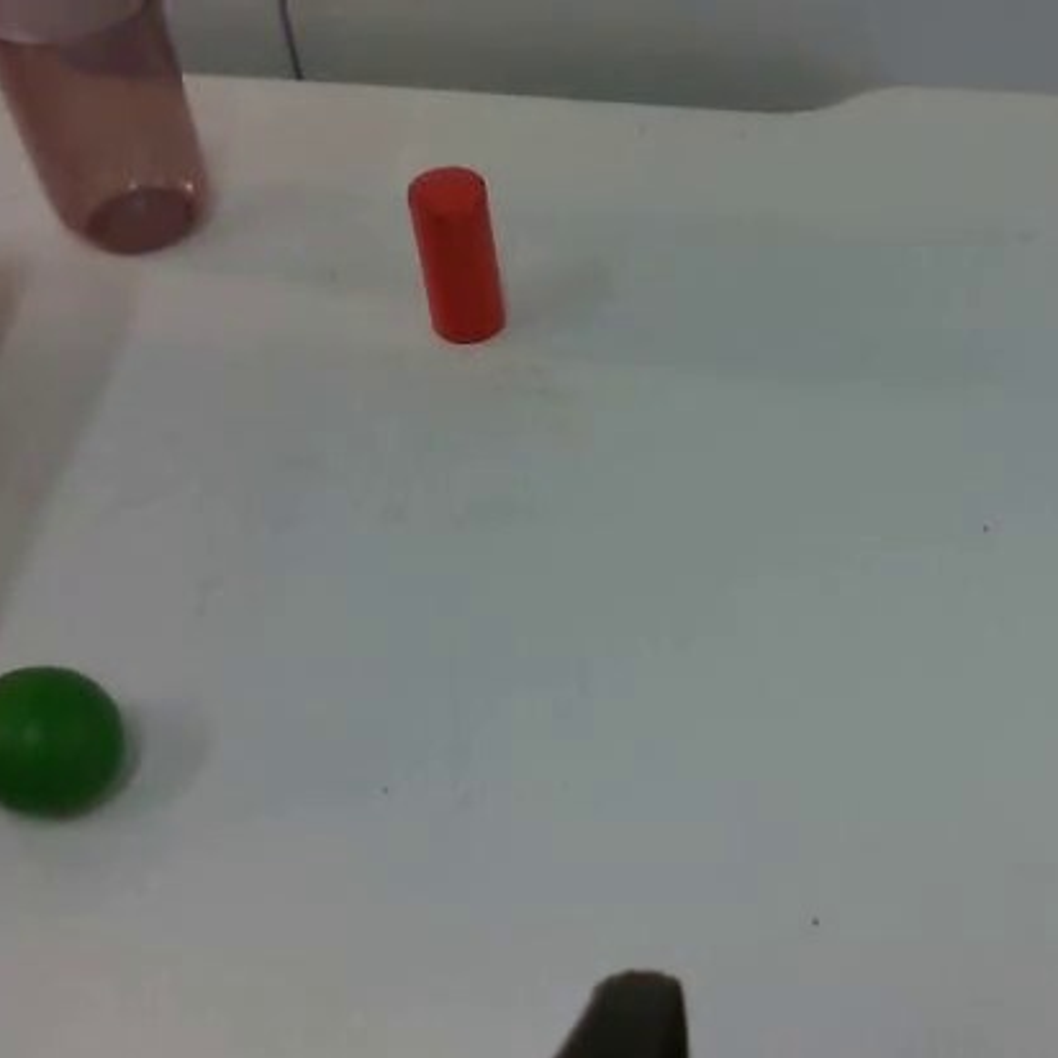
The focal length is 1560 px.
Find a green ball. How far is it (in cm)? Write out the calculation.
Pixel: (42, 740)
Opposite edges: (43, 666), (43, 817)
Apparent size = 817 - 666 = 151 px
True size ≈ 4.4 cm
Depth = focal length * true size / apparent size = 1560 * 4.4 / 151 = 45.5 cm
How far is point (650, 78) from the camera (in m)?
0.76
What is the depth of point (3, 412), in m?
0.59
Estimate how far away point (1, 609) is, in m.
0.53
